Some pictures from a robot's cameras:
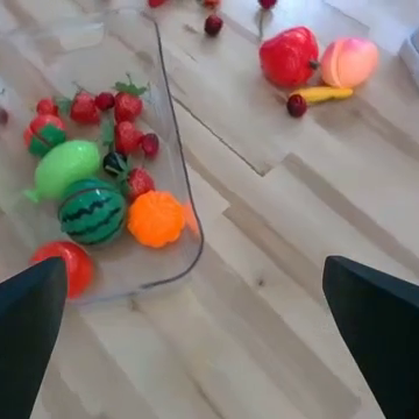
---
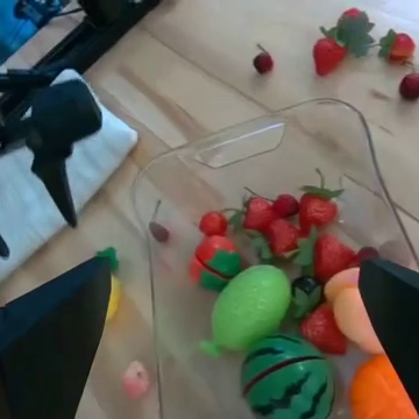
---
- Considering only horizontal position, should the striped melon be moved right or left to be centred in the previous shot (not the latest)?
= right
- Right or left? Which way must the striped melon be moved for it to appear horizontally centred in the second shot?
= left
